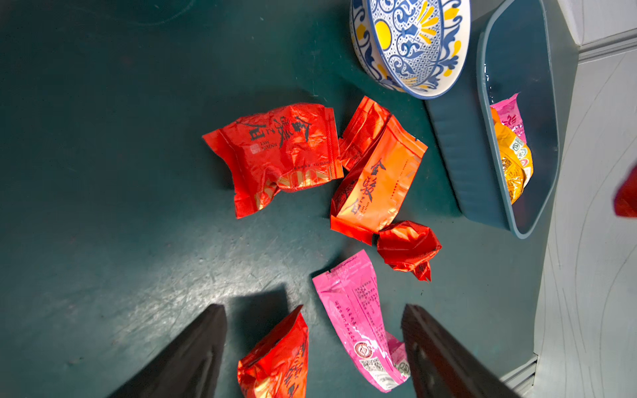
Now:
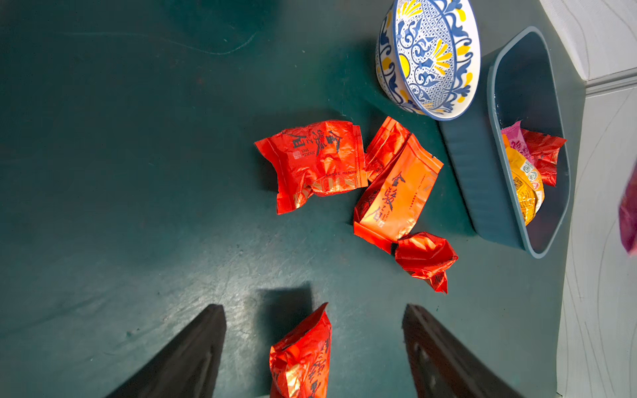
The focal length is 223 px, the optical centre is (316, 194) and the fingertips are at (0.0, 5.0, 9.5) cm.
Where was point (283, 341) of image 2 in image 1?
[253, 353]
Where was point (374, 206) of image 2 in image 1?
[352, 198]
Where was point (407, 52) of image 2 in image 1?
[388, 17]
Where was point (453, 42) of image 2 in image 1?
[440, 4]
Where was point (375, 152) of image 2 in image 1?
[352, 137]
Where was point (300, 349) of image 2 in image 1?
[271, 360]
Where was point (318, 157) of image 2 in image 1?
[282, 149]
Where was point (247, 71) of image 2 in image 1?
[189, 45]
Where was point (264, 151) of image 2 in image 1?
[215, 145]
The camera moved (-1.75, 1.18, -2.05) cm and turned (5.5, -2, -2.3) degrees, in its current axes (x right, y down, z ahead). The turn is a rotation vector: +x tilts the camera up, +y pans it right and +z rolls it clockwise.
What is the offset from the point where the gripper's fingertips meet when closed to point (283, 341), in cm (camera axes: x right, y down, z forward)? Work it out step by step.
Same point in image 1: (253, 353)
Lens distortion: small
Without the rotation = (253, 353) rotated by (-5.5, 2, 2.3) degrees = (250, 383)
Parallax in y = 383 - 341 = 42 px
Pixels from centre = 383 - 194 = 189 px
Depth = (focal length * move down - pixels from centre * move ahead) / parallax = (223 * 1.18 - 189 * (-2.05)) / 42 = (263.14 - (-387.45)) / 42 = 650.59 / 42 = 15.5 cm
Right of the camera: about -2.3 cm
Down from the camera: about 9.6 cm
Offset = (right, down, depth) - fingertips = (-2.3, 9.6, 15.5) - (0.0, 5.0, 9.5) = (-2.3, 4.6, 6.0) cm
Would closing now pinch that exact spot? no
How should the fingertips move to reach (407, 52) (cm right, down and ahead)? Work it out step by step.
Same point in image 1: (388, 17)
Lens distortion: small
Without the rotation = (388, 17) rotated by (-5.5, 2, 2.3) degrees = (398, 51)
Parallax in x = 398 - 407 = -9 px, too small to triangulate
Depth by eye: about 23.0 cm
Right of the camera: about 9.4 cm
Down from the camera: about -13.7 cm
Offset = (right, down, depth) - fingertips = (9.4, -13.7, 23.0) - (0.0, 5.0, 9.5) = (9.4, -18.7, 13.5) cm
Would closing now pinch that exact spot? no
